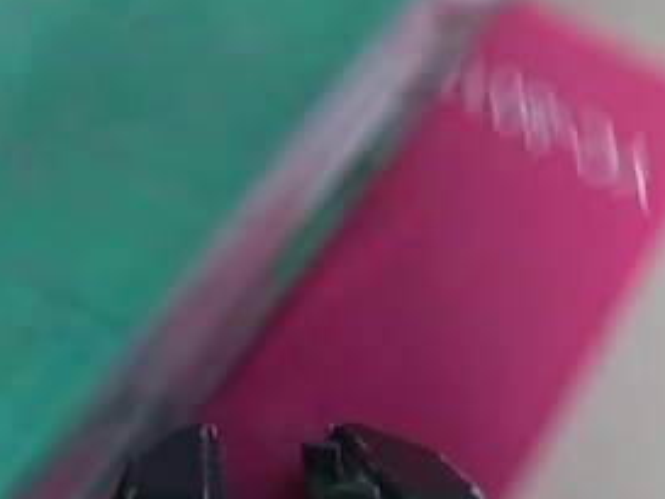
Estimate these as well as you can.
Input: Seen from the camera, which is farther off, the point at (18, 217) or the magenta-pink book at (503, 244)?
Output: magenta-pink book at (503, 244)
Input: How far back from the lens is the point at (179, 215)? [mm] Just the number.
Output: 87
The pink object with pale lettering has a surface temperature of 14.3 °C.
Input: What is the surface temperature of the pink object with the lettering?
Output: 14.3 °C
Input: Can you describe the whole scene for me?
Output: A blurry close-up shows a magenta-pink, flat-sided object with pale, unreadable lettering near one end, lying diagonally across the view. A green surface fills the upper left, with a pale, streaky strip between the two, and a plain light grey area is on the right. The dark tips of a gripper poke in at the bottom.
Input: Length of the straight line joining the point at (308, 495) and the magenta-pink book at (503, 244)? [mm] Just the number.
Output: 52
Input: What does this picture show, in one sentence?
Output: It shows a blurry close-up of a magenta-pink object with pale lettering beside a green one, with dark gripper tips at the bottom edge.
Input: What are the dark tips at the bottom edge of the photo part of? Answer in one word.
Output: Gripper
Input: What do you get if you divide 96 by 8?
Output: Dividing 96 by 8 gives 12.
